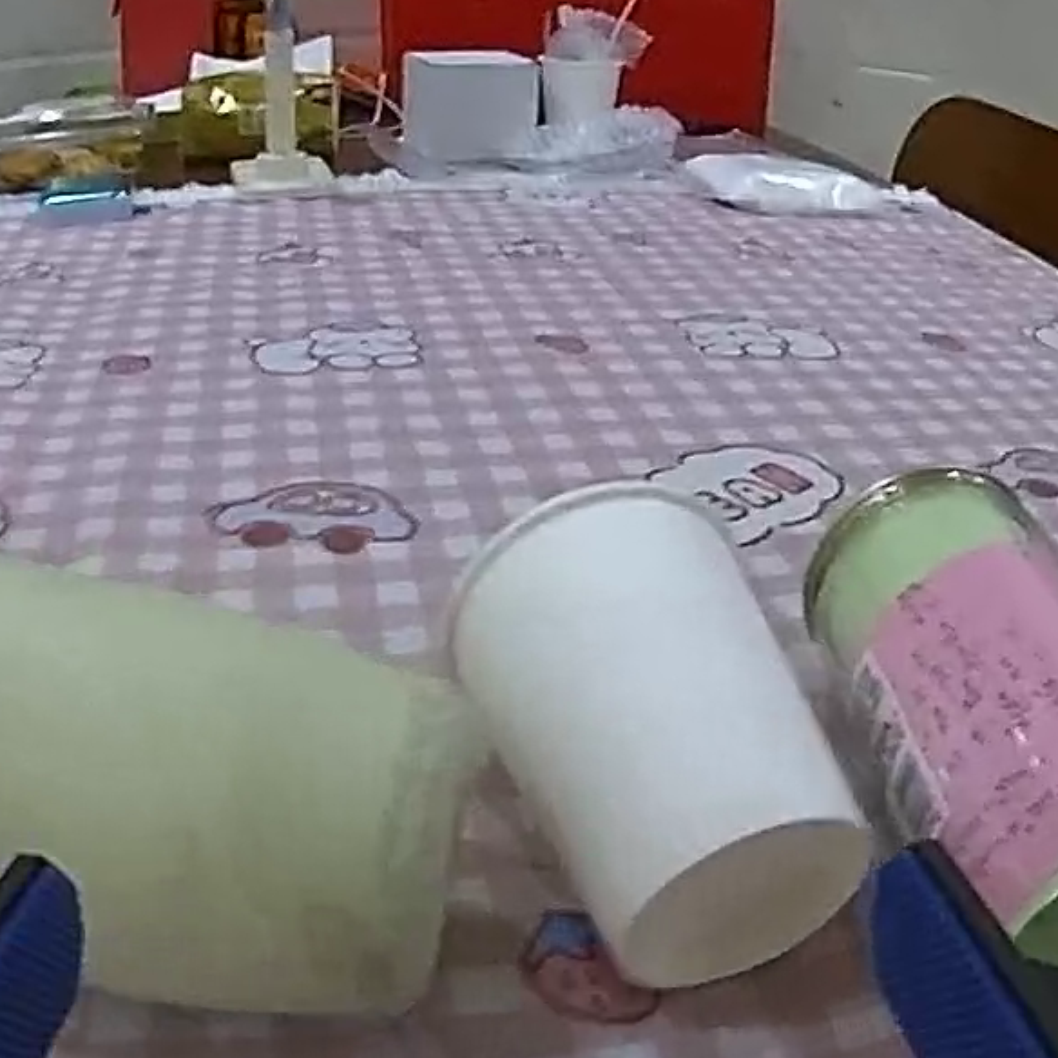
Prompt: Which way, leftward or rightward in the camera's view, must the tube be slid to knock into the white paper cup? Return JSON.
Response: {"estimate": "leftward"}

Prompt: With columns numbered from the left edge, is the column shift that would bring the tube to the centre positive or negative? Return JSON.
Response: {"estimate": "negative"}

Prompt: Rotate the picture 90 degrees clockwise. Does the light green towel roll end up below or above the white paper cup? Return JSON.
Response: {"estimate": "above"}

